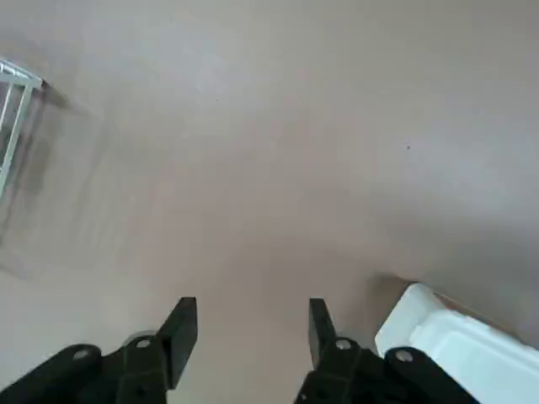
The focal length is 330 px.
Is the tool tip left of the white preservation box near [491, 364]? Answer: Yes.
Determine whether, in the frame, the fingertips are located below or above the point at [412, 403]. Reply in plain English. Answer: The fingertips appear above the point at [412, 403] in the frame.
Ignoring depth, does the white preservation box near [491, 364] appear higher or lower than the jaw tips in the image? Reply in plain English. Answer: In the image, the white preservation box near [491, 364] appears lower than the jaw tips.
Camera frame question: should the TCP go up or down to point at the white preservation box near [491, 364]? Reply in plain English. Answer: To face the white preservation box near [491, 364] head-on, the arm should shift in its camera frame down.
